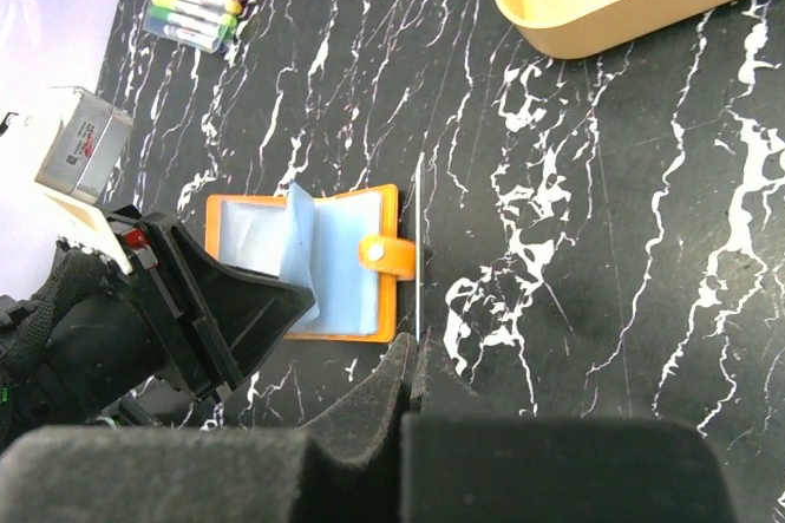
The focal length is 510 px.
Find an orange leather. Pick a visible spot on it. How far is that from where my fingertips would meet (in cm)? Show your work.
Where the fingertips would meet: at (417, 344), depth ≈ 14.9 cm
Orange leather: at (386, 252), depth ≈ 31.0 cm
Forward = object depth − fingertip depth = 31.0 − 14.9 = 16.1 cm
Right of the fingertips ≈ -2.7 cm
Down from the fingertips ≈ -3.7 cm
Total distance = √(forward² + right² + down²) = √(16.1² + (-2.7)² + (-3.7)²) = 16.7 cm
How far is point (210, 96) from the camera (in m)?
0.477
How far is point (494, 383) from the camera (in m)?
0.293
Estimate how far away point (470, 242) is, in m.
0.311
